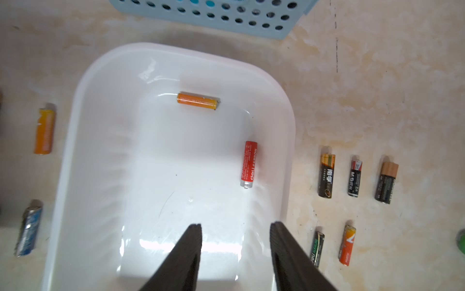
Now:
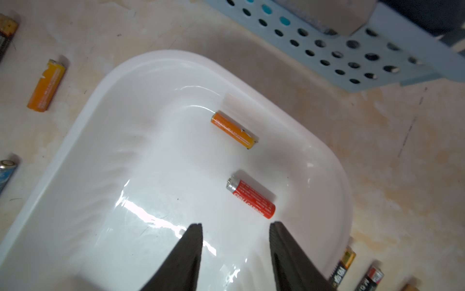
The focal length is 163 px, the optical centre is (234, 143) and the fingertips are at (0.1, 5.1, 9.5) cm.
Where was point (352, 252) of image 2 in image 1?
[331, 154]
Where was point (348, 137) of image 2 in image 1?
[295, 72]
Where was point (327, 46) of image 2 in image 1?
[246, 9]
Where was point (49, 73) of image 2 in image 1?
[43, 119]
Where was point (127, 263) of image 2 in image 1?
[157, 246]
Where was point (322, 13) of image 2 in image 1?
out of view
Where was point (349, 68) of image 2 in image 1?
[269, 19]
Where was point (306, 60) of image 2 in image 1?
[239, 27]
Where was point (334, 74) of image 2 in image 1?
[263, 29]
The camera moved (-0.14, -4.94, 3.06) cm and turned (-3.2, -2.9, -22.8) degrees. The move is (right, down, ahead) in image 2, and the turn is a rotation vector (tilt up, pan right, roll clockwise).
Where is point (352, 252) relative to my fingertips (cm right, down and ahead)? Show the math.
Same point in image 1: (331, 154)
Lens distortion: small, but non-square pixels can throw off triangulation
Depth ≈ 15.6 cm
Right of the camera ≈ 11.3 cm
Down from the camera ≈ 9.8 cm
From the fingertips = (right, down, depth) - fingertips = (11.3, 9.8, 15.6) - (0.1, 5.1, 9.5) = (11.2, 4.7, 6.1) cm
If I closed now, would that point be between the fingertips? no
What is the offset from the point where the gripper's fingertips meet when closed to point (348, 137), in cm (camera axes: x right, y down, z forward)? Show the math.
Same point in image 1: (295, 72)
Lens distortion: small, but non-square pixels can throw off triangulation
Depth ≈ 16.3 cm
Right of the camera = (x - centre x) · depth / focal length = (348 - 234) · 16.3 / 163 = 11.4 cm
Down from the camera = (y - centre y) · depth / focal length = (137 - 143) · 16.3 / 163 = -0.6 cm
From the fingertips = (right, down, depth) - fingertips = (11.4, -0.6, 16.3) - (0.1, 5.1, 9.5) = (11.3, -5.7, 6.8) cm
If I closed now, would that point be between the fingertips? no
